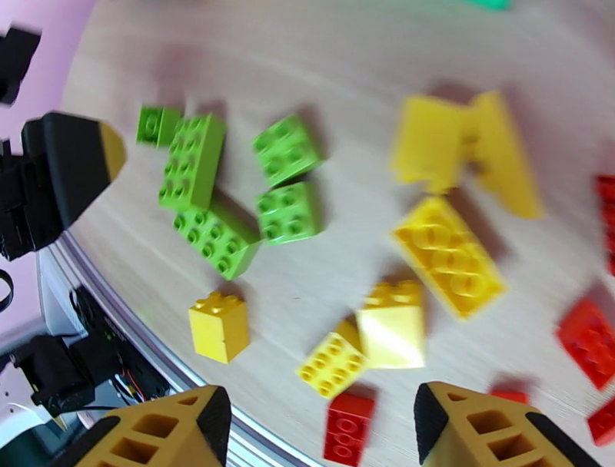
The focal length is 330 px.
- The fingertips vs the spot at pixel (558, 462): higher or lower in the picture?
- Higher.
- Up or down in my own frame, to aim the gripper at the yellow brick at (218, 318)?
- Down.
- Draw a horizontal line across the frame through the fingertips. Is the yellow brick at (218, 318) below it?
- No.
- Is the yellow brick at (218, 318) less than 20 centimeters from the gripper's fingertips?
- Yes.
